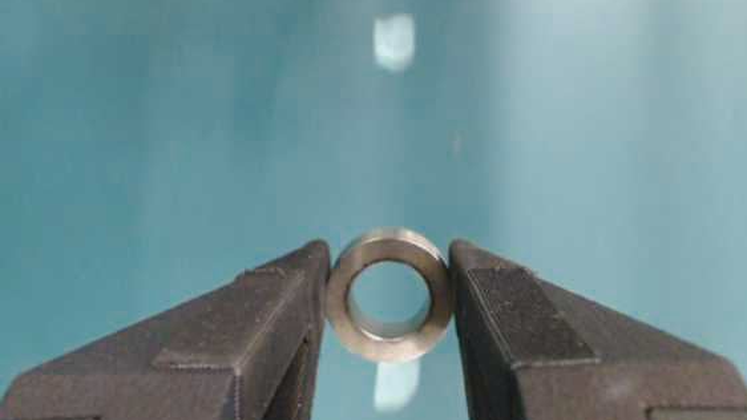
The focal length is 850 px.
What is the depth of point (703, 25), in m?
0.255
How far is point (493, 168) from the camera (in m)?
0.247
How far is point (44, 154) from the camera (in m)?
0.240
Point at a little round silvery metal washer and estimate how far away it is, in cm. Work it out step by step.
Position in the image: (382, 342)
Opposite edges: (389, 229), (389, 362)
Span in the image = 362 - 229 = 133 px
Physical span ≈ 2.5 cm
Distance = focal length * physical span / span in the image = 850 * 2.5 / 133 = 16.0 cm
